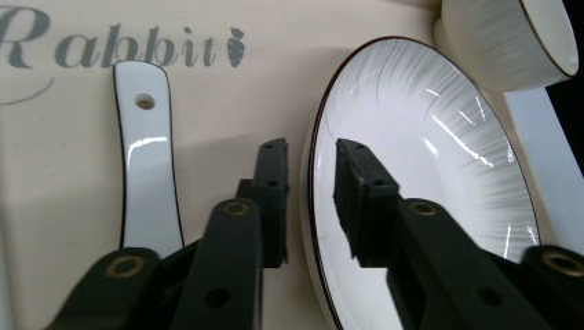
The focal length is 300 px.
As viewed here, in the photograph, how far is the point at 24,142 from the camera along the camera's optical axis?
8.7 centimetres

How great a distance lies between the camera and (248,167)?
0.416 ft

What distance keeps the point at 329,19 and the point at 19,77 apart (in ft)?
0.487

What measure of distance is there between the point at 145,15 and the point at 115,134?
4.9 centimetres

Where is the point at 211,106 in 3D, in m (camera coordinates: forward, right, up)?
(0.123, -0.033, 0.024)

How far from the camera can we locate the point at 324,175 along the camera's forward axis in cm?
13.1

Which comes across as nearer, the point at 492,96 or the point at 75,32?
the point at 75,32

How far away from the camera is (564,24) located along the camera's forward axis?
0.243 metres

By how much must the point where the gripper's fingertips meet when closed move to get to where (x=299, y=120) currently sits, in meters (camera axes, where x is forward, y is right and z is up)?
(0.035, -0.006, 0.024)

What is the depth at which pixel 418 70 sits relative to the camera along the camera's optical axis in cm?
17.5

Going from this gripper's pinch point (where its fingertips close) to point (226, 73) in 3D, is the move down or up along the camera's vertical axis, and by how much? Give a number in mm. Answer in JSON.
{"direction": "up", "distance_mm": 42}

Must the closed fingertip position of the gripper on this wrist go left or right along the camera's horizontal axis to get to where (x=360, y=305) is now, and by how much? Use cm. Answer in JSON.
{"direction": "right", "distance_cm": 2.1}

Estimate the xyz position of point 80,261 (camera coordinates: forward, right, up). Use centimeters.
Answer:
(8.9, -6.3, -2.9)

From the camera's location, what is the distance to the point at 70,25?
0.329 feet

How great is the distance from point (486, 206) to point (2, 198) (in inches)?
9.42

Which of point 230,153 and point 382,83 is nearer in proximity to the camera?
point 230,153

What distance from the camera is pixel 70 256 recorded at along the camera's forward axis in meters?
0.088

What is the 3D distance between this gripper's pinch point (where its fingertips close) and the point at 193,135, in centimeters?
5.0

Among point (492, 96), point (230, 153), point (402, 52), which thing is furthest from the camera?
point (492, 96)

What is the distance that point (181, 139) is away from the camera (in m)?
0.113

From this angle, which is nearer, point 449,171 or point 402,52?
point 402,52

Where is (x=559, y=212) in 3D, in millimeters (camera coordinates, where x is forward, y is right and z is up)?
(325, 294, -52)

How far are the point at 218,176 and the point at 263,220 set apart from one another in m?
0.047

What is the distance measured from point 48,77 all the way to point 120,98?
20 millimetres

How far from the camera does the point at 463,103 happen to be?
0.192 m

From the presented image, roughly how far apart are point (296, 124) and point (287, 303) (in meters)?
0.080

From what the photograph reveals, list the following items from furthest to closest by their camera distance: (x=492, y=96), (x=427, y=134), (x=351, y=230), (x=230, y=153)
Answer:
(x=492, y=96) > (x=427, y=134) > (x=230, y=153) > (x=351, y=230)
